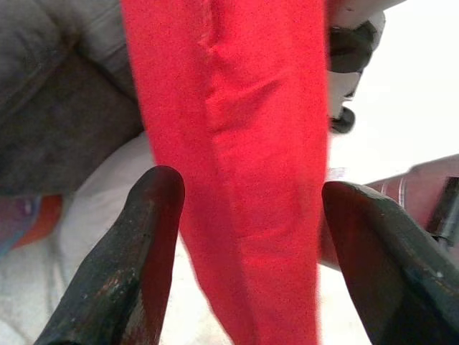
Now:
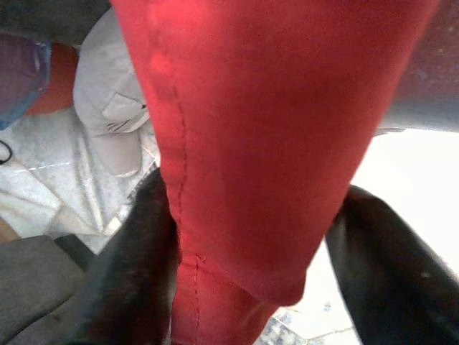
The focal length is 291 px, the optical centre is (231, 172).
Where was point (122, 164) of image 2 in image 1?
hidden
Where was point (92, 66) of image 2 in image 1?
[86, 208]
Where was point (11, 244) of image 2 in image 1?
out of view
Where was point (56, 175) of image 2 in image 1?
[23, 310]
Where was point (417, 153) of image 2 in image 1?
hidden
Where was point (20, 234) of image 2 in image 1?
out of view
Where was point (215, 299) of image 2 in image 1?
out of view
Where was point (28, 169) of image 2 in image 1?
out of view
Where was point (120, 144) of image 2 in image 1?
hidden
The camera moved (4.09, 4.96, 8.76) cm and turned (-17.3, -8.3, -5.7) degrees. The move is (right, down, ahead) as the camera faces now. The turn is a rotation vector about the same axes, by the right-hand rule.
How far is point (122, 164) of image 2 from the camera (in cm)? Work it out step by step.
Match in image 1: hidden, so can't triangulate
Depth by eye ≈ 67.1 cm
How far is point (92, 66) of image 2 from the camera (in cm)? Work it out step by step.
Match in image 1: (86, 208)
Lens distortion: small
Without the rotation = (86, 208) rotated by (17.3, 8.3, 5.7) degrees = (135, 108)
Shift in x = 135 - 92 = 43 px
Pixels from centre = 135 - 231 = -96 px
Depth = (focal length · move right - pixels from centre · move ahead) / shift = (291 · 4.09 - (-96) · 8.76) / 43 = (1190.19 - (-840.96)) / 43 = 2031.15 / 43 = 47.2 cm
